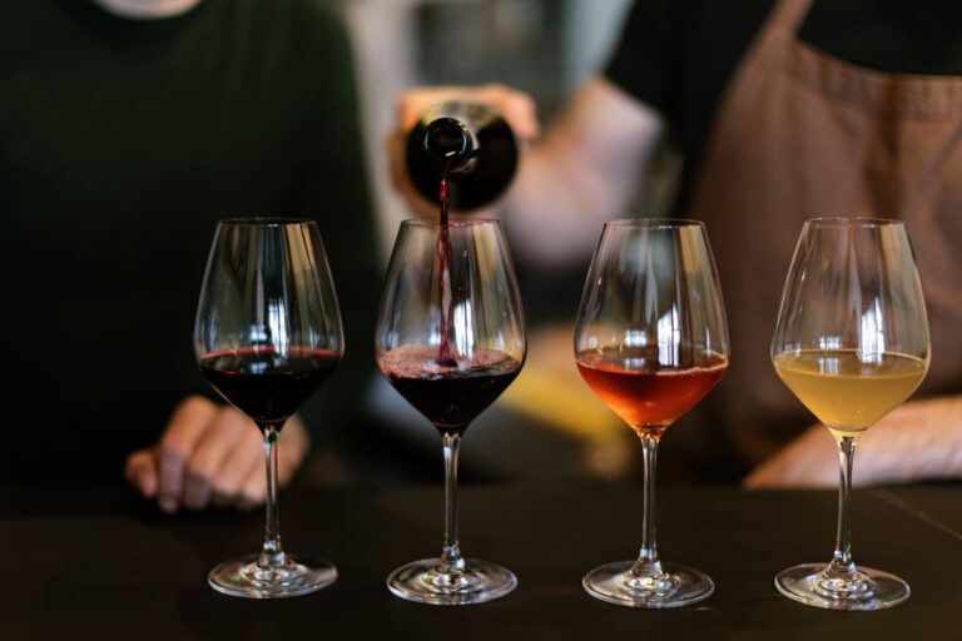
Q: What is the maximum extent of the wine glass with white wine at (851, 372)? No need to be exact. Don't use digits.
A: twenty-two centimetres
Q: Let's figure out how wide the wine glass with red wine at (650, 369) is. No need to be exact. Don't use digits.
A: eight centimetres
Q: In this image, is the wine glass with white wine at (851, 372) narrower than 10 centimetres?
A: yes
Q: Guess how far the wine glass with white wine at (851, 372) is from the lens. No need to be exact. Don't use digits.
A: ninety-seven centimetres
Q: From end to end, how long is the wine glass with red wine at (650, 369)? No need to be exact. Don't use digits.
A: twenty-two centimetres
